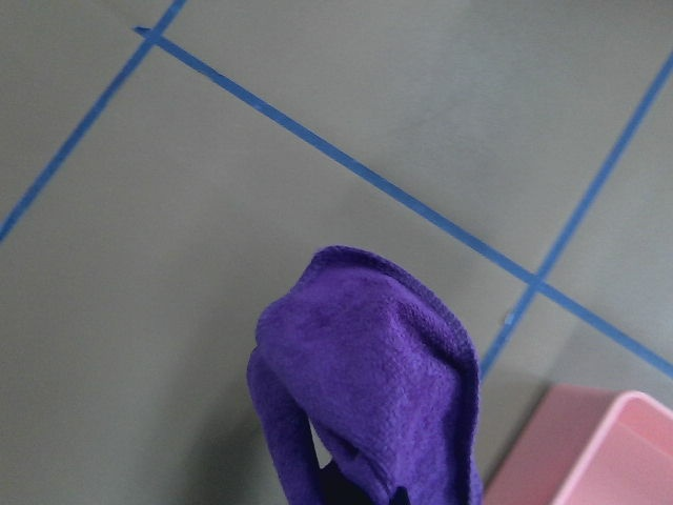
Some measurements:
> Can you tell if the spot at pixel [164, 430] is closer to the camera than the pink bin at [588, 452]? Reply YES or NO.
NO.
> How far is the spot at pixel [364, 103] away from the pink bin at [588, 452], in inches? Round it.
13 inches.
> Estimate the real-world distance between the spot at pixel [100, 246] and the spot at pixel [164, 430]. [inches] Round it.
6 inches.
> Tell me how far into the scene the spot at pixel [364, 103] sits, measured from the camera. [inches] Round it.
17 inches.
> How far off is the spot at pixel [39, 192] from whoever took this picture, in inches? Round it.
16 inches.
